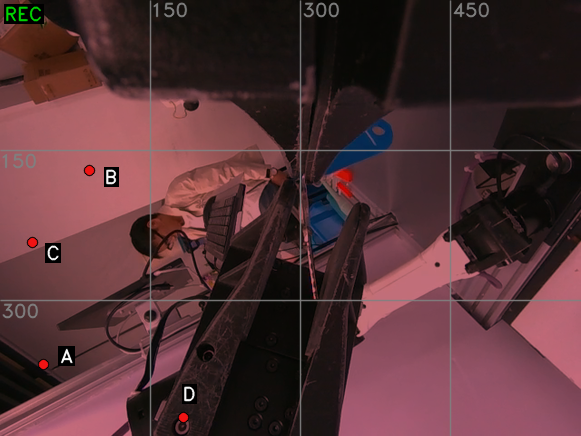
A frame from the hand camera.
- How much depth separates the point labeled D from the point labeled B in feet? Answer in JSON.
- {"answer_ft": 6.7}
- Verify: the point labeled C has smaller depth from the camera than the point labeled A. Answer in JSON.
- {"answer": true}
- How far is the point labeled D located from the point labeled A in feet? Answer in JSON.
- {"answer_ft": 12.9}
